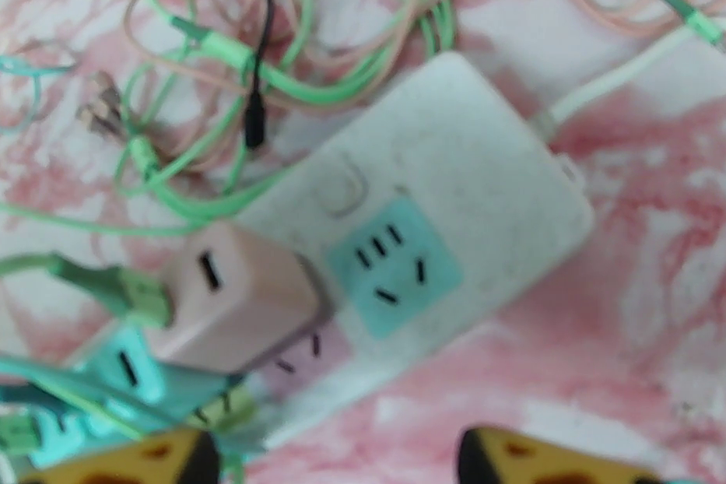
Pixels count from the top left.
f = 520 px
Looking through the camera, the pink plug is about 5 inches away.
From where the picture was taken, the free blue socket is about 6 inches away.
